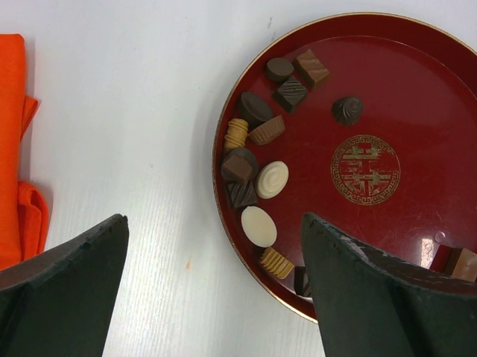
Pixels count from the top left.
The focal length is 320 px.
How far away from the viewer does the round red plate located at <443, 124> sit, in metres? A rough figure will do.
0.32 m
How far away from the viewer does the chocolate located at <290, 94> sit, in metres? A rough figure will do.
0.31 m
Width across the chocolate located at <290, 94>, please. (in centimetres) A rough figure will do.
3 cm
